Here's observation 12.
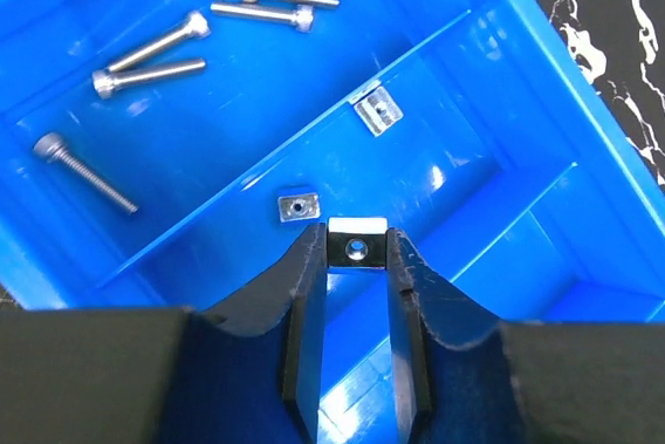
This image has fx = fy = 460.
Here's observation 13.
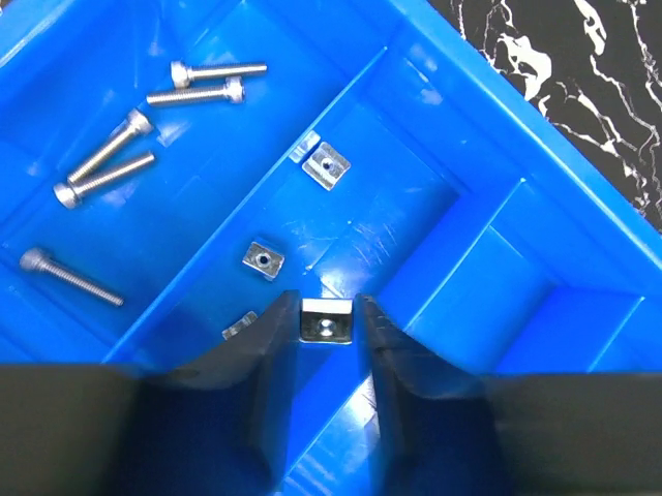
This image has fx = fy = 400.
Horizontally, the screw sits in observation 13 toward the left.
